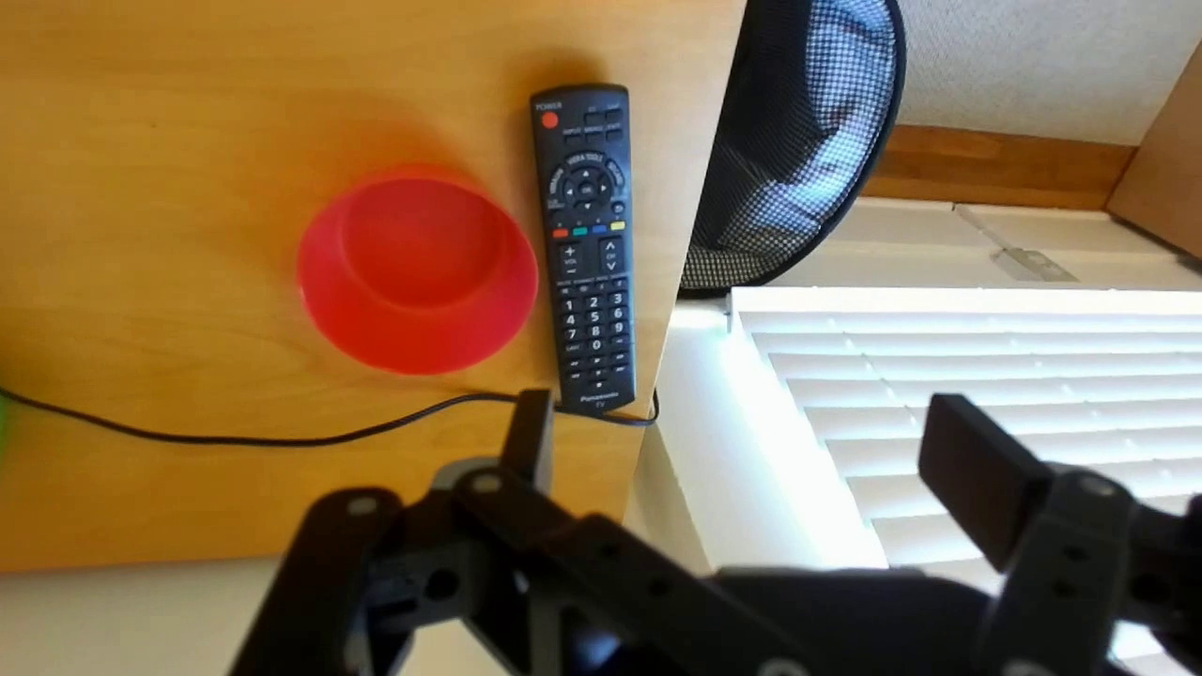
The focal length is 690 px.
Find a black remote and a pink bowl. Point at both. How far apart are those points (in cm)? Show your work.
Black remote: at (590, 249), depth ≈ 38.6 cm
Pink bowl: at (419, 273), depth ≈ 40.0 cm
Gap in the image plane ≈ 10.0 cm
Depth gap = 40.0 − 38.6 = 1.4 cm
Distance = √(gap in the image plane² + depth gap²) = √(10.0² + 1.4²) = 10.1 cm
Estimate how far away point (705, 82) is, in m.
0.368
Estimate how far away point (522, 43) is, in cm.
33.8
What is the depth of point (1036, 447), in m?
0.657
